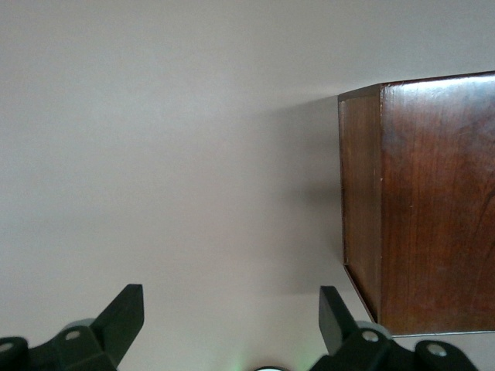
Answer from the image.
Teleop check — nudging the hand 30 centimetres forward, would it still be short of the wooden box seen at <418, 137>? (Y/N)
N.
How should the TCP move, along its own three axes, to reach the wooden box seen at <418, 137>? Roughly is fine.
21 centimetres to the right, 11 centimetres up, 20 centimetres forward.
